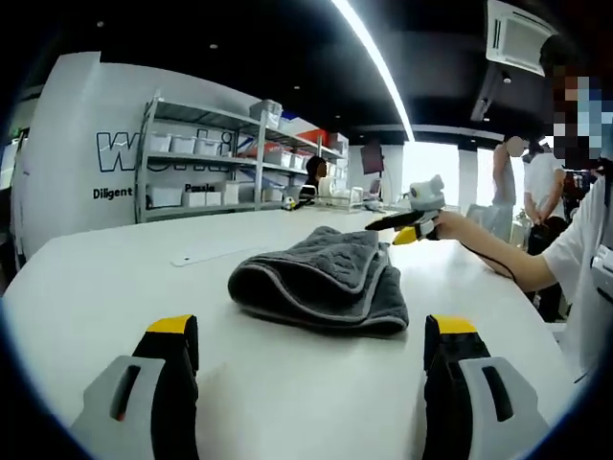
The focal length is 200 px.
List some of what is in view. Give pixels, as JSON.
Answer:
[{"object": "white table", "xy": [115, 278]}]

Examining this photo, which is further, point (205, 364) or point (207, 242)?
point (207, 242)

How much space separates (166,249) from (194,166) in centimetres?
254.1

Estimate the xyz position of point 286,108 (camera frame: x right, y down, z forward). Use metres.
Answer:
(-0.481, -2.632, 3.836)

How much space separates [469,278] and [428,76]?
3.80 m

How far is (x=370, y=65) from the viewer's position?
2.29 m

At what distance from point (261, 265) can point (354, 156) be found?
22.083ft

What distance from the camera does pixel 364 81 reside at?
9.367 feet

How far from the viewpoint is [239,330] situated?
17.0cm

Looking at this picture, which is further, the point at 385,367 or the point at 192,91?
the point at 192,91

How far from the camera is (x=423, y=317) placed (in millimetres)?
190

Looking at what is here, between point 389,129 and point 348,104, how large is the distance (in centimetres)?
189.1

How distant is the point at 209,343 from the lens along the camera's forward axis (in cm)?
14.2

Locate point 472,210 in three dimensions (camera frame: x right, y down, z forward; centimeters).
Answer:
(110.8, -13.0, 103.1)

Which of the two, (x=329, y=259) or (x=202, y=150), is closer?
(x=329, y=259)

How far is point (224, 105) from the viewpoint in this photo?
8.546ft

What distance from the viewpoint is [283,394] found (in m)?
0.10

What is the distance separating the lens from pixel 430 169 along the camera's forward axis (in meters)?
5.14
